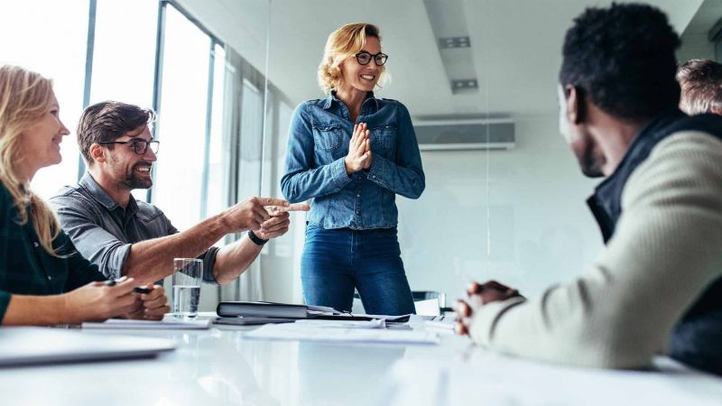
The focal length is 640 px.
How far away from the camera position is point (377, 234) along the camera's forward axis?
2447 millimetres

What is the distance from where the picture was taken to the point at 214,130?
5137 millimetres

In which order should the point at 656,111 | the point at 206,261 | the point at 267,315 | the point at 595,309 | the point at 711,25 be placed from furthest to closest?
1. the point at 711,25
2. the point at 206,261
3. the point at 267,315
4. the point at 656,111
5. the point at 595,309

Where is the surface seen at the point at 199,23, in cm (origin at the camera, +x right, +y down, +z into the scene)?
(-128, -142, 508)

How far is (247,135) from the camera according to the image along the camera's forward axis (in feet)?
17.1

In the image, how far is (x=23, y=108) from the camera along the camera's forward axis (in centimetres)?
156

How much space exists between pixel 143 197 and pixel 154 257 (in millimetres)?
2835

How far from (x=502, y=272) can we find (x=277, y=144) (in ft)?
6.73

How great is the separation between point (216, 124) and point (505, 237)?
243 cm

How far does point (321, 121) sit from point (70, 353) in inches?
79.4

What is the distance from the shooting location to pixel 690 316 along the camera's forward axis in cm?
75

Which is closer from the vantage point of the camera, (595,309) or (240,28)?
(595,309)

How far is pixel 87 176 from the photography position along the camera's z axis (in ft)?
7.67

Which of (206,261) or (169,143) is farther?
(169,143)

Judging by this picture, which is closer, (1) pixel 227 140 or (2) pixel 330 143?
(2) pixel 330 143

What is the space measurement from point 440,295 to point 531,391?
4031 millimetres

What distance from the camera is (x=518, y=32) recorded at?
189 inches

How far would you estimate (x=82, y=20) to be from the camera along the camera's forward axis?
3916mm

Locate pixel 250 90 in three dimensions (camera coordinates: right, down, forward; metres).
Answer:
(-0.90, -0.91, 5.21)

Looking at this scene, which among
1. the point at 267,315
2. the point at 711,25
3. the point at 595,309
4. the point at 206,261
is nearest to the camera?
the point at 595,309

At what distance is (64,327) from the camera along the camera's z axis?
1130 millimetres

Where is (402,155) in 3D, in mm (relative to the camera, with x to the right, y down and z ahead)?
(169, -195, 2646)

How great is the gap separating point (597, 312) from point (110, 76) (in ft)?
13.4
